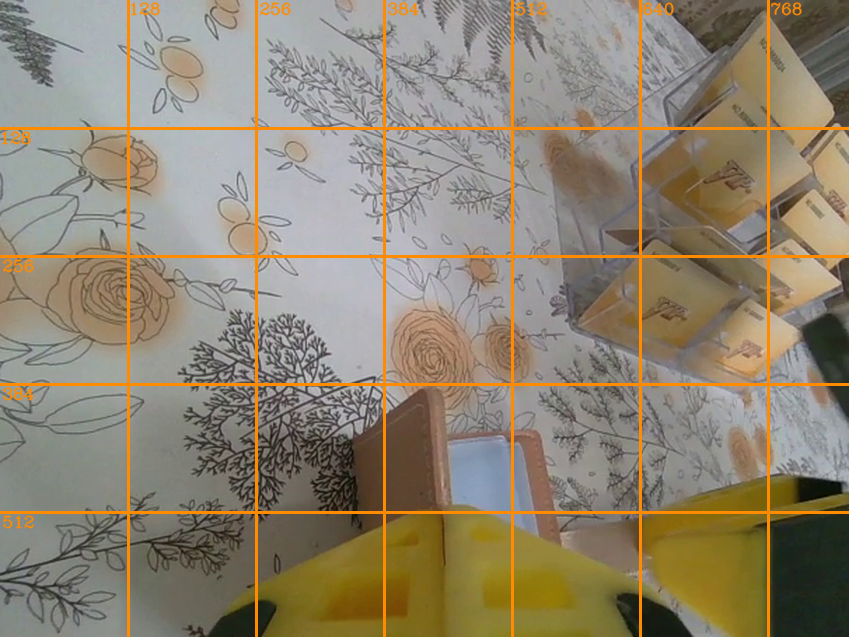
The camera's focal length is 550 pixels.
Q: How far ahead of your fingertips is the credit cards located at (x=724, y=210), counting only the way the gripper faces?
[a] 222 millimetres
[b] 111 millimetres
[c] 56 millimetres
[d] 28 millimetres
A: [a]
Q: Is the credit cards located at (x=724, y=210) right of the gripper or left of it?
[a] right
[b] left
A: [a]
